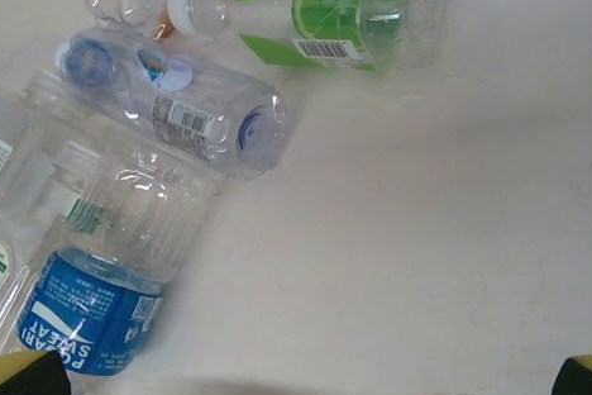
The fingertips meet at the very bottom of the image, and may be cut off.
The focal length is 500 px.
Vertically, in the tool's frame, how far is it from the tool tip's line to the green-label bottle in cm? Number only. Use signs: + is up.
5.0
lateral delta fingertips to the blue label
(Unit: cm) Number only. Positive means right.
-10.5
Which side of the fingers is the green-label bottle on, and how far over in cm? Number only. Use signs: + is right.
0.7
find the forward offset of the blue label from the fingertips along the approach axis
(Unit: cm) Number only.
11.9
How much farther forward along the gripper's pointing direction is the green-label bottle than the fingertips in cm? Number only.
18.8
